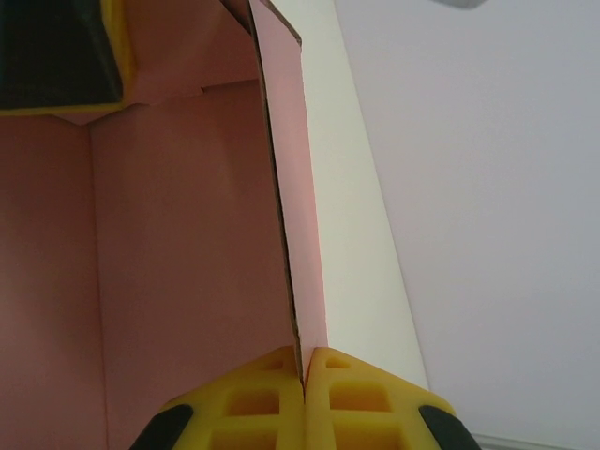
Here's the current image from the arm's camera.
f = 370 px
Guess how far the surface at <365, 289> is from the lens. 15.7 inches
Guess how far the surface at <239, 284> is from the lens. 5.6 inches
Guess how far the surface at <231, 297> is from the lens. 5.6 inches
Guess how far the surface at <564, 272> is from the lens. 17.1 inches
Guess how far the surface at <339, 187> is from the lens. 14.7 inches
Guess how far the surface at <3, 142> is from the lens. 5.0 inches
